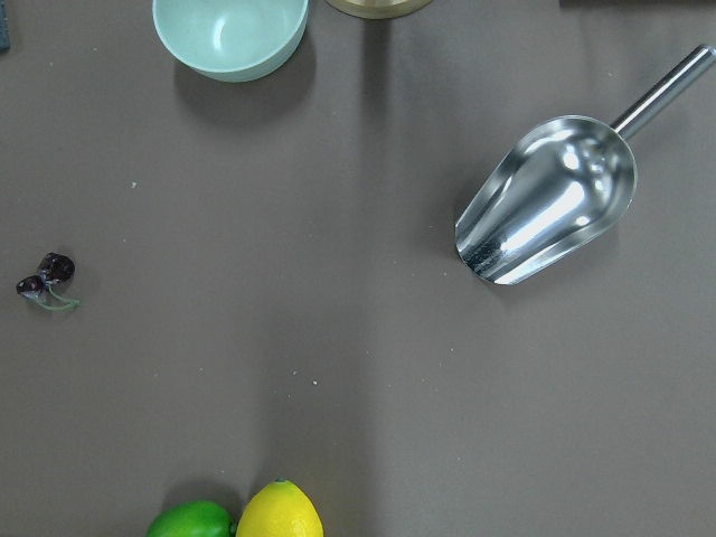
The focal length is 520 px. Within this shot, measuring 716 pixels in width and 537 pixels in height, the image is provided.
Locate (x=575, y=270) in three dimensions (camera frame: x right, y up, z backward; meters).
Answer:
(0.181, -0.003, -0.433)

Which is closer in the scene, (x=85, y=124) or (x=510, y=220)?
(x=510, y=220)

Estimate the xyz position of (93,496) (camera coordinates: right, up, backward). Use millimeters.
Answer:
(-230, -198, -445)

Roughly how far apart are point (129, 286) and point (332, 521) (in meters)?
0.27

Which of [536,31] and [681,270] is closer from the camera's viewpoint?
[681,270]

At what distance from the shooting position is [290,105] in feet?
1.56

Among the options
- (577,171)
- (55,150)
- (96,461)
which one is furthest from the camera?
(55,150)

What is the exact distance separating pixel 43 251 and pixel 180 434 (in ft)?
0.71

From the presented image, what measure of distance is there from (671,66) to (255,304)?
0.42 m

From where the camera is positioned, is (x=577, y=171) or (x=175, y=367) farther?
(x=175, y=367)

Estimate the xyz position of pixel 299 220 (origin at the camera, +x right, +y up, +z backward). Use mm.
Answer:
(-54, 41, -461)

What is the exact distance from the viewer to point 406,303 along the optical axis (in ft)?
1.45

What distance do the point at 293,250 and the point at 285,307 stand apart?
0.05 m

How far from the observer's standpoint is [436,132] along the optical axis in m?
0.46

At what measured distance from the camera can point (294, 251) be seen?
0.46 m

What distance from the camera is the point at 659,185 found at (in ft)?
1.43

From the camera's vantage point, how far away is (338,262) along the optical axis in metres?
0.45

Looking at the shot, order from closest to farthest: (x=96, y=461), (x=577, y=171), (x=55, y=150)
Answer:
(x=577, y=171) → (x=96, y=461) → (x=55, y=150)

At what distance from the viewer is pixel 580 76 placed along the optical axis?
455 mm

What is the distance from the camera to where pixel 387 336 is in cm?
44.0

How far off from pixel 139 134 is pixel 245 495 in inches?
13.36

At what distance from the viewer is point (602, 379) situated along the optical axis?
1.376 feet

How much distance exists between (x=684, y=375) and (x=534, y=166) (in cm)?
20.6
